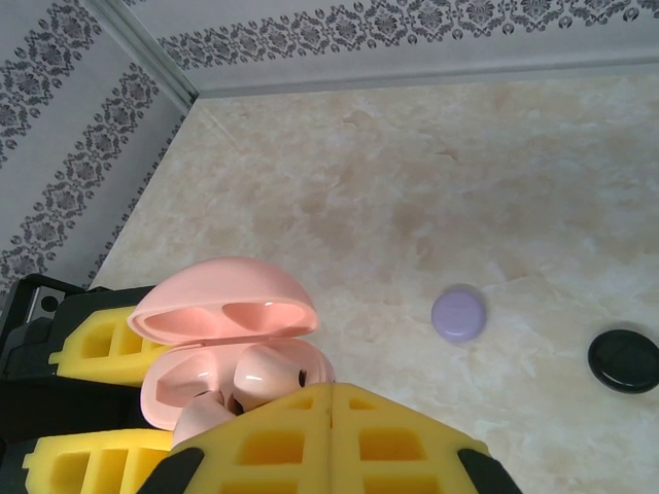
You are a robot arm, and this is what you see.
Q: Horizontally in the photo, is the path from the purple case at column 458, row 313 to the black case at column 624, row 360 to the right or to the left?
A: right
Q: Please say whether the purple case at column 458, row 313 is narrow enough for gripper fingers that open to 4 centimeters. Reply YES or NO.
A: NO
